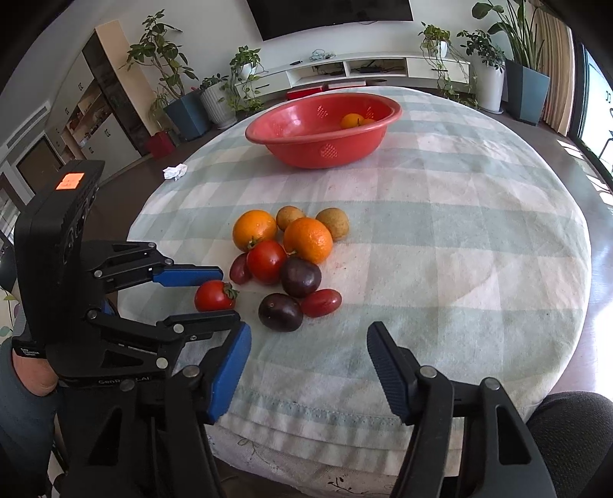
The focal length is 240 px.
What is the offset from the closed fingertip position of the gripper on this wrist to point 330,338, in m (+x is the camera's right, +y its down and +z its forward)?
(0.014, 0.010, 0.018)

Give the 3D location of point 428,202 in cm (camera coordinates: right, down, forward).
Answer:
(11.3, -5.9, 19.3)

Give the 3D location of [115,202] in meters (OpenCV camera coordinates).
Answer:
(-2.263, -0.757, 2.017)

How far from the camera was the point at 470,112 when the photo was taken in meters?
0.292

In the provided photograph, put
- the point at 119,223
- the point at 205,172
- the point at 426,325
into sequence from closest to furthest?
the point at 426,325 → the point at 205,172 → the point at 119,223

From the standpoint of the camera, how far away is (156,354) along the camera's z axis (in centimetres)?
10.7

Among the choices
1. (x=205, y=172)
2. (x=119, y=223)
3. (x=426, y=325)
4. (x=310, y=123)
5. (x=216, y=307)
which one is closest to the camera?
(x=426, y=325)

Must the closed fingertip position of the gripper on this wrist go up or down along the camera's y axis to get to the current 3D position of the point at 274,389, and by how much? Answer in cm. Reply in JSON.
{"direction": "down", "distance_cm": 4.2}

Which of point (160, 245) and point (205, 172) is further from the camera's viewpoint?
point (205, 172)

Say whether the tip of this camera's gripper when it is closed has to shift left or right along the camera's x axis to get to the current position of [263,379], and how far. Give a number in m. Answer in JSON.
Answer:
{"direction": "left", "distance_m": 0.030}

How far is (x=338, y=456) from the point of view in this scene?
0.099 meters

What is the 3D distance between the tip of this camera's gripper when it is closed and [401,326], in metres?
0.060

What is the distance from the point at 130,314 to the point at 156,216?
18.5 centimetres

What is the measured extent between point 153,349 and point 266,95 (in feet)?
8.145

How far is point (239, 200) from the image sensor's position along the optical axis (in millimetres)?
271

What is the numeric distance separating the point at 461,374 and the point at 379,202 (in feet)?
0.533

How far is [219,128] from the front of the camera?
206.7cm

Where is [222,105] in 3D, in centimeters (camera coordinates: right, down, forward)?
(-83.8, -158.1, 180.6)

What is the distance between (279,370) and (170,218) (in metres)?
0.282

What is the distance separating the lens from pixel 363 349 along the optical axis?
13.6 centimetres

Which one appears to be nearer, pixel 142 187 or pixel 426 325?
pixel 426 325

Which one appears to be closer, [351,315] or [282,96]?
[351,315]

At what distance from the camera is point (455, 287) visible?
0.142m

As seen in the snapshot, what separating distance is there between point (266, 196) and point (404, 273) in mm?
178

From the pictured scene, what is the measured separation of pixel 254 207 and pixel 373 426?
23.6 cm

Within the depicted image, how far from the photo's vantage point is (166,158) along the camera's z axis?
7.098 feet

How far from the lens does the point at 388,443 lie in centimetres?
9.6
